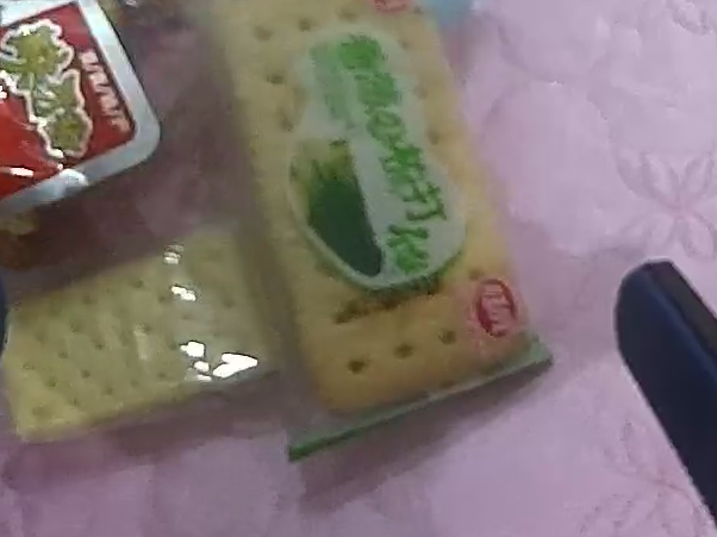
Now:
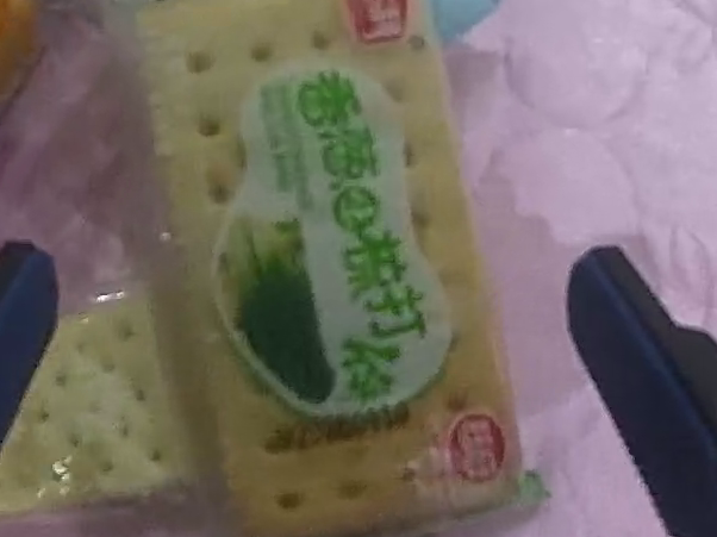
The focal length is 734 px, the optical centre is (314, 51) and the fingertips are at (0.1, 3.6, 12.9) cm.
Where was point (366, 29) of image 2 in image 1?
[381, 3]
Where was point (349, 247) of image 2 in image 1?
[385, 156]
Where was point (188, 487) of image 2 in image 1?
[271, 373]
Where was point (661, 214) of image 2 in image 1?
[633, 143]
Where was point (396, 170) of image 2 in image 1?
[412, 101]
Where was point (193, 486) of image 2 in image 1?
[275, 370]
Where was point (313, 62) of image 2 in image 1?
[346, 28]
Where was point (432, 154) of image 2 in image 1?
[438, 89]
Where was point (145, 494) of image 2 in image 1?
[235, 384]
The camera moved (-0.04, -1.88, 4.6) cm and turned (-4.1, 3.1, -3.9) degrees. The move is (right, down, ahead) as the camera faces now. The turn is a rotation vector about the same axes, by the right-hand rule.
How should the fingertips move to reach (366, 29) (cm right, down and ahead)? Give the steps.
Match in image 1: (381, 3)
Lens distortion: small
With the camera's turn undone = (381, 3) rotated by (4.1, -3.1, 3.9) degrees = (346, -46)
Disparity in y = -46 - 29 = -75 px
Pixels from centre = -46 - 51 = -97 px
Depth = (focal length * move down - pixels from centre * move ahead) / disparity = (734 * (-1.88) - (-97) * 4.6) / (-75) = (-1379.92 - (-446.2)) / (-75) = -933.72 / (-75) = 12.4 cm
Right of the camera = (x - centre x) * depth / focal length = (366 - 314) * 12.4 / 734 = 0.9 cm
Down from the camera = (y - centre y) * depth / focal length = (29 - 51) * 12.4 / 734 = -0.4 cm
From the fingertips = (right, down, depth) - fingertips = (0.9, -0.4, 12.4) - (0.1, 3.6, 12.9) = (0.8, -4.0, -0.5) cm
Is that point where the fingertips would close? no
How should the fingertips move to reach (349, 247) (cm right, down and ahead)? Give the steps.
Match in image 1: (385, 156)
Lens distortion: small
With the camera's turn undone = (385, 156) rotated by (4.1, -3.1, 3.9) degrees = (339, 106)
Disparity in y = 106 - 247 = -141 px
Pixels from centre = 106 - 51 = 55 px
Depth = (focal length * move down - pixels from centre * move ahead) / disparity = (734 * (-1.88) - 55 * 4.6) / (-141) = (-1379.92 - 253) / (-141) = -1632.92 / (-141) = 11.6 cm
Right of the camera = (x - centre x) * depth / focal length = (349 - 314) * 11.6 / 734 = 0.6 cm
Down from the camera = (y - centre y) * depth / focal length = (247 - 51) * 11.6 / 734 = 3.1 cm
From the fingertips = (right, down, depth) - fingertips = (0.6, 3.1, 11.6) - (0.1, 3.6, 12.9) = (0.5, -0.5, -1.3) cm
Is that point where the fingertips would close? yes
